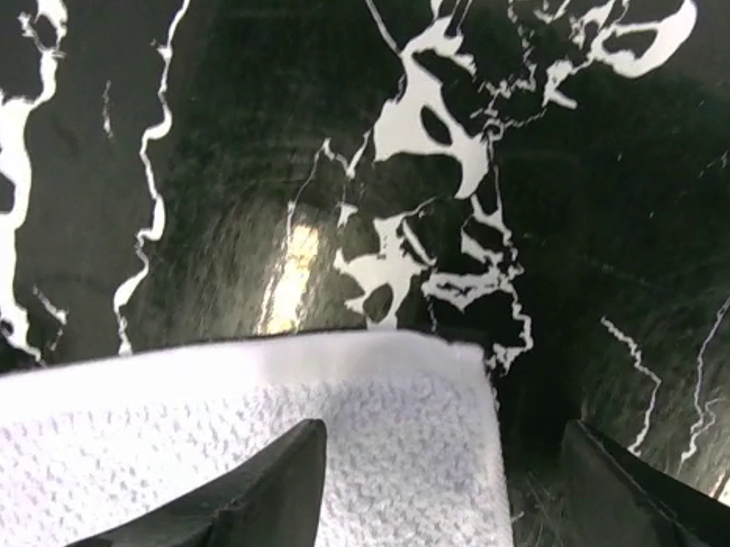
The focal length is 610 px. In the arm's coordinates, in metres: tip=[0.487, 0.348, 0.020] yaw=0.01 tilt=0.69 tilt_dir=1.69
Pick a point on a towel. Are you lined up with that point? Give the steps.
Towel: at (60, 454)
Going straight down, the gripper lands at: (445, 427)
Offset right in the picture ≈ -0.107 m
Offset up in the picture ≈ -0.010 m
Picture right, in the arm's axes = (cos(yaw), sin(yaw)) = (cos(0.01), sin(0.01)) = (1.000, 0.010)
Picture up, in the arm's axes = (-sin(yaw), cos(yaw)) = (-0.010, 1.000)
Move = offset right × picture right + offset up × picture up = -0.107 × (1.000, 0.010) + (-0.010) × (-0.010, 1.000) = (-0.107, -0.011) m
Target = tip + move = (0.487, 0.348) + (-0.107, -0.011) = (0.380, 0.337) m
Length of the move = √((-0.107)² + (-0.011)²) = 0.108 m
Lined up (within 0.02 m)? 0.108 ≥ 0.02, so no
